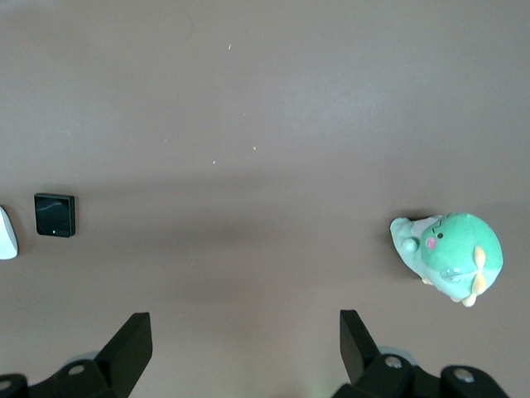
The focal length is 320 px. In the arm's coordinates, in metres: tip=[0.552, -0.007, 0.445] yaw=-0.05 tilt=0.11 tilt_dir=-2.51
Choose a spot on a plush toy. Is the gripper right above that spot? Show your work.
Plush toy: pixel (451, 249)
Spot straight below the gripper: (278, 188)
Offset right in the picture ~ 0.244 m
Offset up in the picture ~ -0.061 m
Picture right, in the arm's axes = (cos(yaw), sin(yaw)) = (cos(-0.05), sin(-0.05)) = (0.999, -0.050)
Picture up, in the arm's axes = (-sin(yaw), cos(yaw)) = (0.050, 0.999)
Move = offset right * picture right + offset up * picture up = 0.244 * (0.999, -0.050) + (-0.061) * (0.050, 0.999) = (0.241, -0.073) m
Goal = tip + move = (0.552, -0.007) + (0.241, -0.073) = (0.793, -0.080) m
Length of the move = sqrt(0.241**2 + (-0.073)**2) = 0.252 m
Lined up (within 0.02 m)? 0.252 >= 0.02, so no
